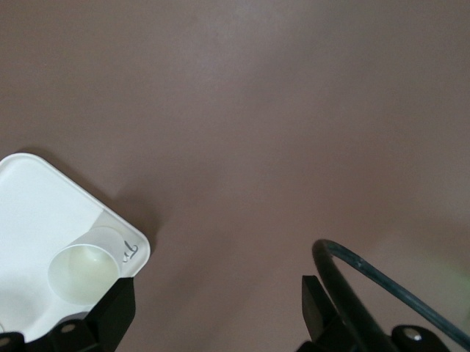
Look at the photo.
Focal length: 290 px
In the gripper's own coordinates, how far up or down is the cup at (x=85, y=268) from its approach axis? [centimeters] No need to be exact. 8 centimetres down
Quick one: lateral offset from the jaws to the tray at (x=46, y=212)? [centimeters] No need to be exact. 24 centimetres to the left
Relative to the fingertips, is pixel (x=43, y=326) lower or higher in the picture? lower
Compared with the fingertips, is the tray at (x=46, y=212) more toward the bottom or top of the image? top
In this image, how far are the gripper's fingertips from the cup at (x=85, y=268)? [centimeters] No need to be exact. approx. 28 centimetres
